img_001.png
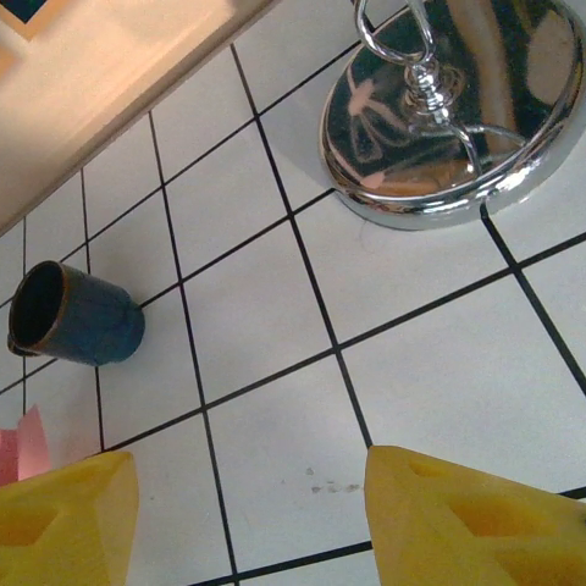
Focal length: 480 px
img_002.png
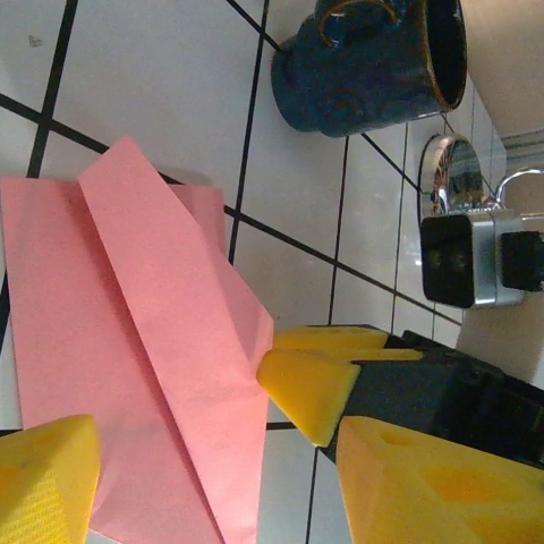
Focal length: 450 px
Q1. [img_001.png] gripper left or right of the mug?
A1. Right

